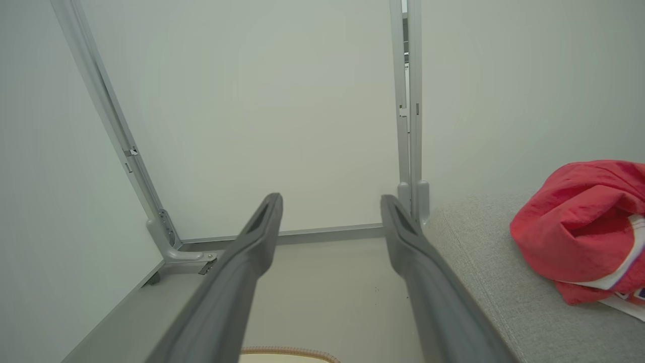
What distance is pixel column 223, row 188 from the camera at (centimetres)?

95.4

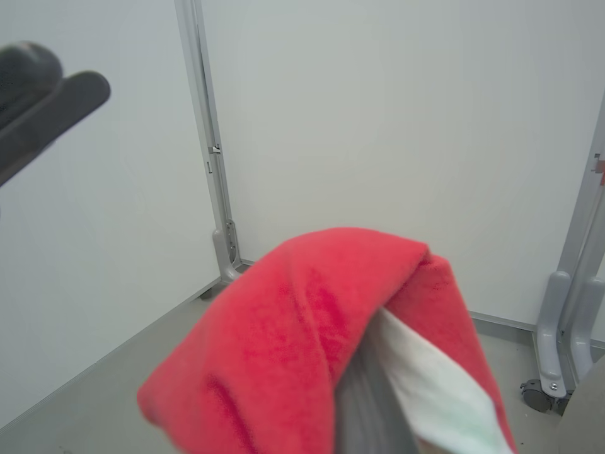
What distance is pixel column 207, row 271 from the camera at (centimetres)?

101.4

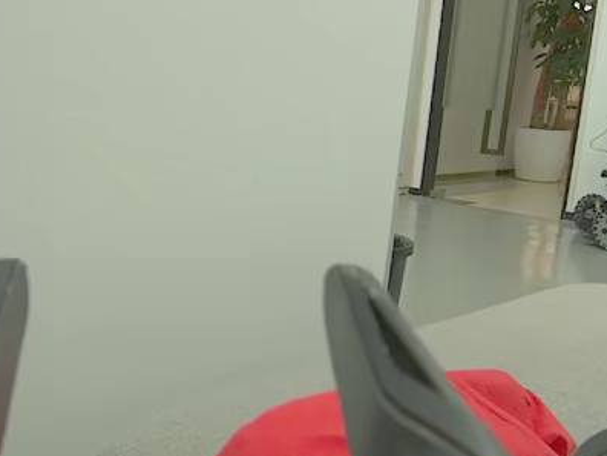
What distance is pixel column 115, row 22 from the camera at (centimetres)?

96.0

